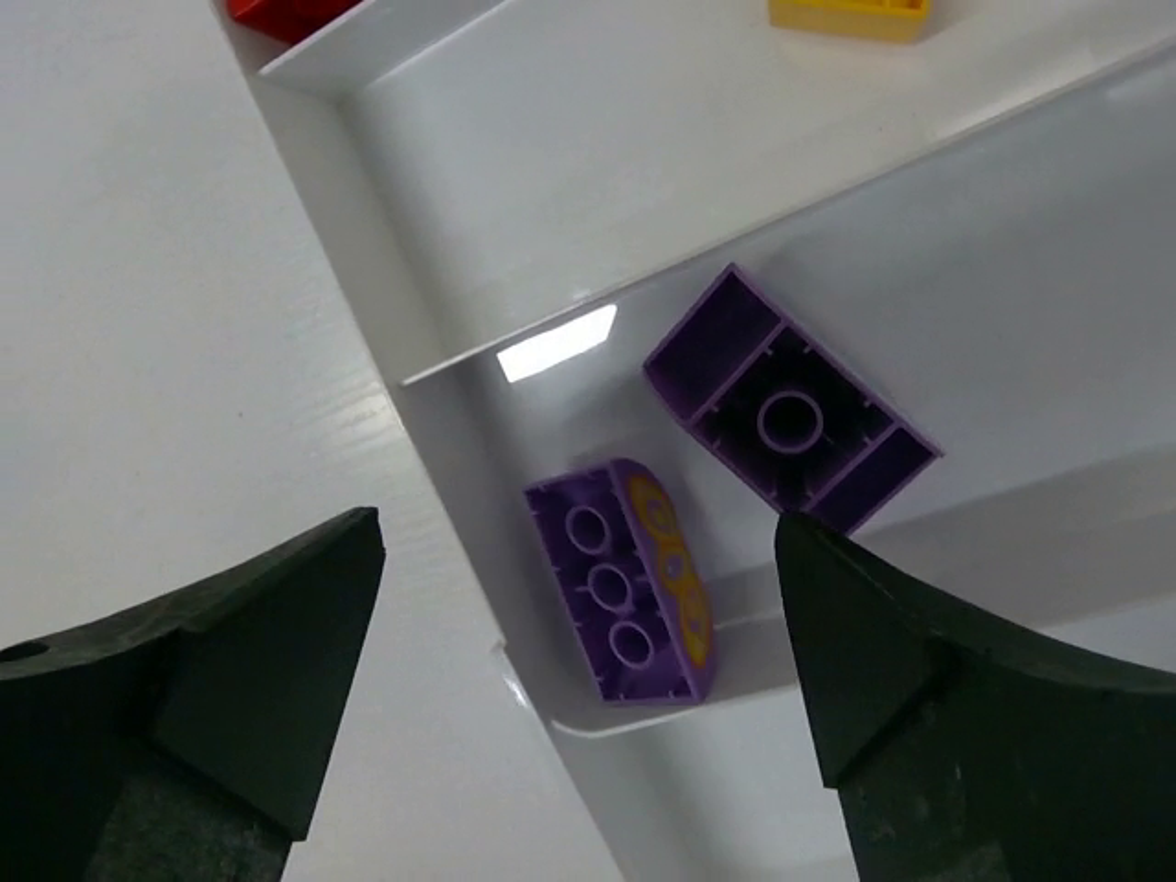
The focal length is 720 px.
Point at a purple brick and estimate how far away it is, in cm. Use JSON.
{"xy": [748, 384], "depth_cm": 15.0}
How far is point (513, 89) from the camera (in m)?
0.18
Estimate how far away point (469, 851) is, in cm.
25.7
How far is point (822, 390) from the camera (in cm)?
14.8
